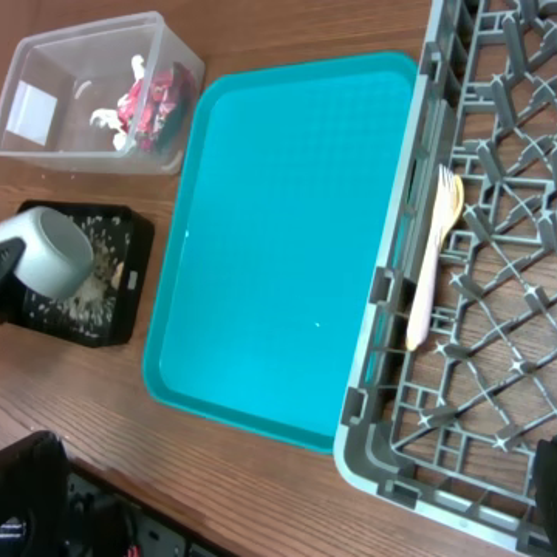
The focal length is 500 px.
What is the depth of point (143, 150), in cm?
62.8
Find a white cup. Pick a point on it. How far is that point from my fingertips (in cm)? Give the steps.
Where the fingertips would meet: pixel (299, 460), depth ≈ 9.5 cm
White cup: pixel (54, 263), depth ≈ 57.1 cm
Forward = object depth − fingertip depth = 57.1 − 9.5 = 47.6 cm
Right of the fingertips ≈ -28.0 cm
Down from the fingertips ≈ -4.9 cm
Straight-line distance = √(forward² + right² + down²) = √(47.6² + (-28.0)² + (-4.9)²) = 55.4 cm
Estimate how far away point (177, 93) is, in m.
0.649
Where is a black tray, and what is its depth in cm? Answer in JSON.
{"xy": [93, 324], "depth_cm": 64.8}
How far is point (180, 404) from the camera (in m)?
0.583
